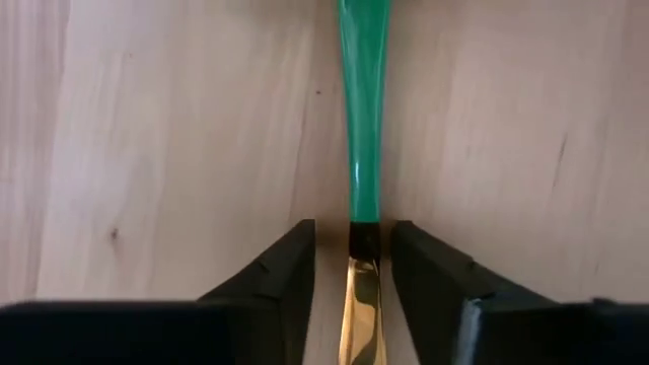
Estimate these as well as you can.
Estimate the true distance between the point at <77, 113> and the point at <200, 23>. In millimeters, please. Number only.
51

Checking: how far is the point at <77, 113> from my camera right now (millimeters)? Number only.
108

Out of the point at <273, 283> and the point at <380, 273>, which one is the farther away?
point at <380, 273>

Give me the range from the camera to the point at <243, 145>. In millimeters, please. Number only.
101

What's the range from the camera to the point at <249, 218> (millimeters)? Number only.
101

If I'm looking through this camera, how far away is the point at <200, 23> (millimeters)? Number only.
101

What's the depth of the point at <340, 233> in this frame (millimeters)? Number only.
97

